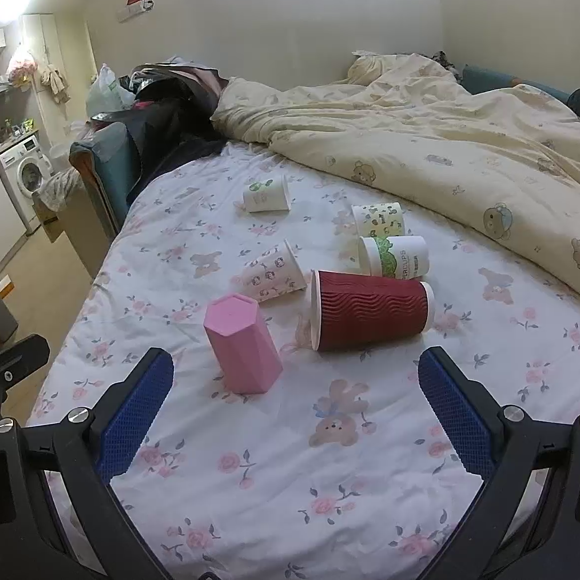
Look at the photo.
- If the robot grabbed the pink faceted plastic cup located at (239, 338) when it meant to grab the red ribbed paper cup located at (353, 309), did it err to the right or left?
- left
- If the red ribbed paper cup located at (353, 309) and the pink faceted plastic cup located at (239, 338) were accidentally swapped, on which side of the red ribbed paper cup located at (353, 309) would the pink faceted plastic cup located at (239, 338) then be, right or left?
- right
